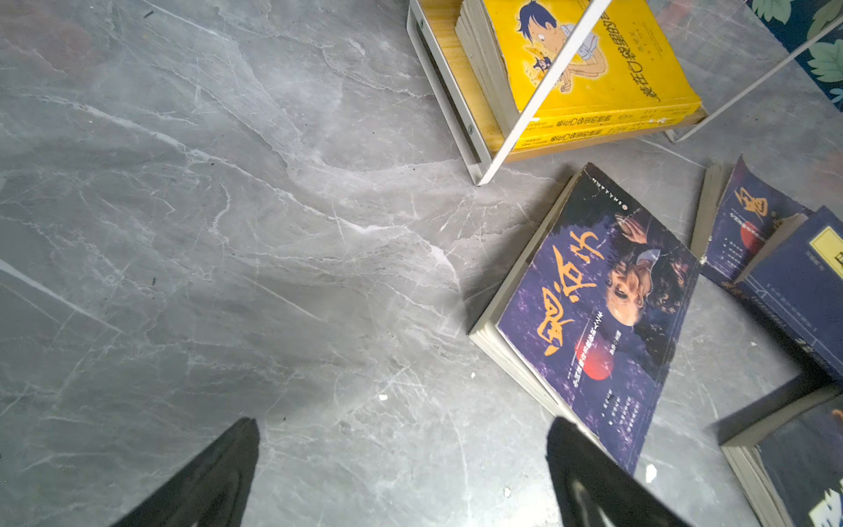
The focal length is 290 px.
**Question:** Which gripper side, left or right, should face away from the yellow book at [621, 83] for a sideways push, as the camera sees it? Return JSON.
**Answer:** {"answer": "left"}

**Question:** Which side edge, left or right, would the yellow book at [621, 83] leave the frame through if it took the shortest horizontal path out? Return JSON.
**Answer:** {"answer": "right"}

